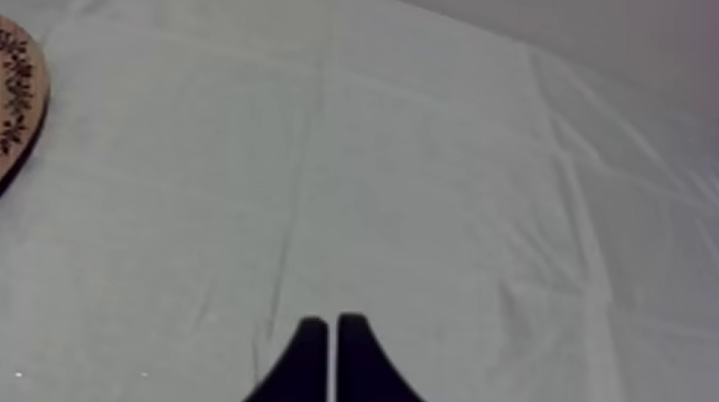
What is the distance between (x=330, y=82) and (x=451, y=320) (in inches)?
9.20

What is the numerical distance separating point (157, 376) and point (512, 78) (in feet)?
1.468

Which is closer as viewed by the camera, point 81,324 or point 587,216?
point 81,324

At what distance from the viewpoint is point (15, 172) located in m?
0.322

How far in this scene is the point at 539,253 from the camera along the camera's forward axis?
1.273 ft

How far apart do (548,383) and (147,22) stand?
1.435ft

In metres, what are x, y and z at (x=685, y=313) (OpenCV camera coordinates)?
(0.251, 0.086, 0.381)

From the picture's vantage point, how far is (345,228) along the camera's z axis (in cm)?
35.9

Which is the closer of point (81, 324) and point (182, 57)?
point (81, 324)

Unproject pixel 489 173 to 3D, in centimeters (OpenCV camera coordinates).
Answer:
(10.1, -2.1, 43.9)

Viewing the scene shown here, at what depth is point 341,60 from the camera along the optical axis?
0.496m

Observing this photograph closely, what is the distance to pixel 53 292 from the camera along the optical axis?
274 millimetres

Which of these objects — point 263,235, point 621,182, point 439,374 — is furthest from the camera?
point 621,182

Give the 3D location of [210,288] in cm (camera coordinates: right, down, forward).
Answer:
(-8.2, 4.8, 30.4)

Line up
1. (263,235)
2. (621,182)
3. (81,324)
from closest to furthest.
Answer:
1. (81,324)
2. (263,235)
3. (621,182)

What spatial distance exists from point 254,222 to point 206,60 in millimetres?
180

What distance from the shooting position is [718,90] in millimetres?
624

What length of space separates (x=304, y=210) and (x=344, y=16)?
0.896ft

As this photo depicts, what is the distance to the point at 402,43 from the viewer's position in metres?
0.546

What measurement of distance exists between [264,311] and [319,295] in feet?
0.110

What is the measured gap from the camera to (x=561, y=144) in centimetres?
49.9

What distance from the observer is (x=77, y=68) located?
16.15 inches

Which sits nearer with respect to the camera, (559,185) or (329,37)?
(559,185)
